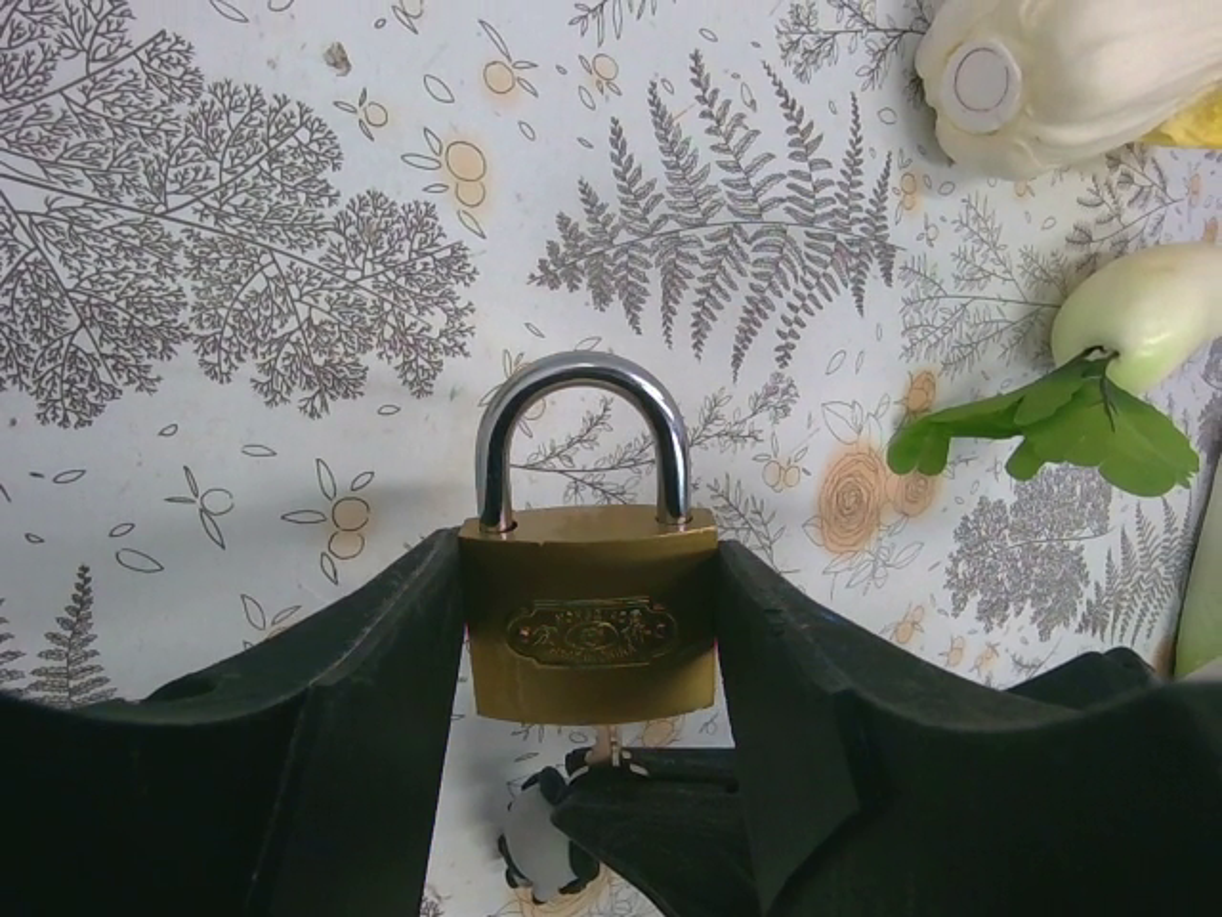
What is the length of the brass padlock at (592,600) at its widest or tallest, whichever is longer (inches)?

approximately 2.7 inches

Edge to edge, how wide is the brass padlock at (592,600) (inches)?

approximately 1.8 inches

